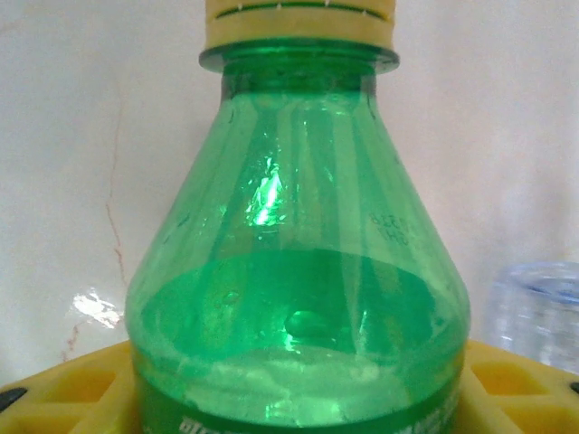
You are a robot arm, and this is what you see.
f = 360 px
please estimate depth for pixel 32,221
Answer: Somewhere near 12.3 centimeters.
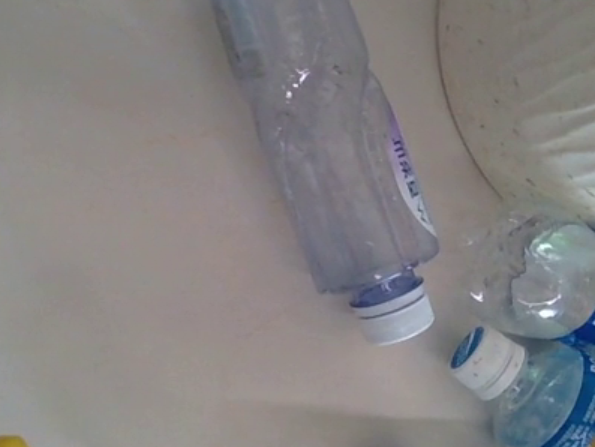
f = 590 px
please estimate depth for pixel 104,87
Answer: Somewhere near 24.7 centimeters.
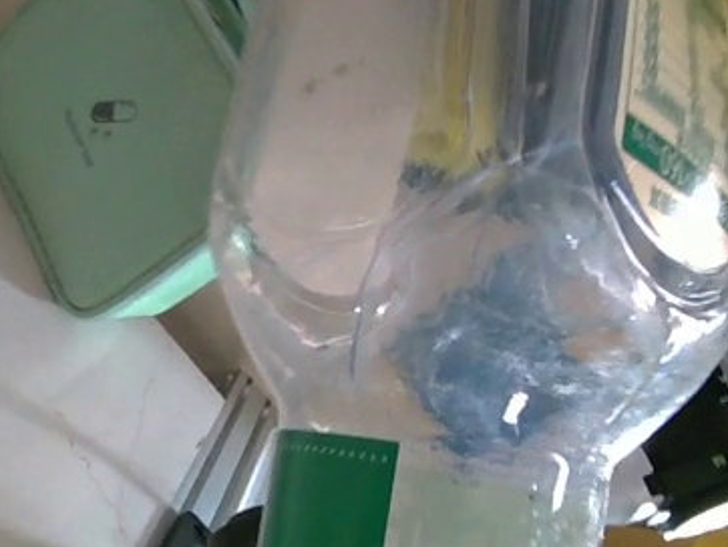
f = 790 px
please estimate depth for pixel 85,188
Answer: Somewhere near 58.8 centimeters.
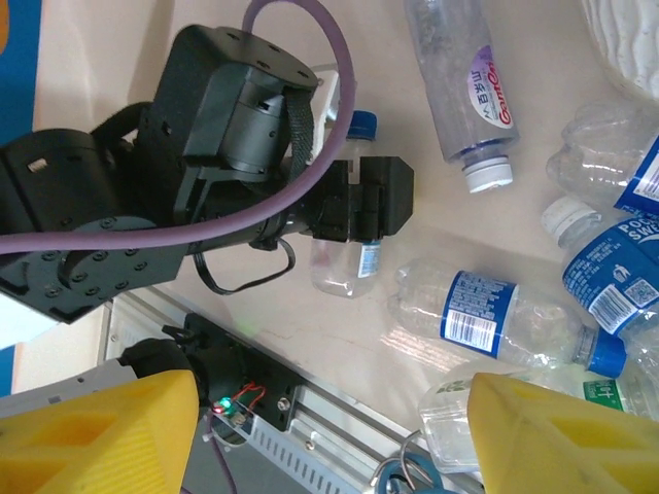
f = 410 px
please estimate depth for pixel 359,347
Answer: Somewhere near 39.8 centimeters.
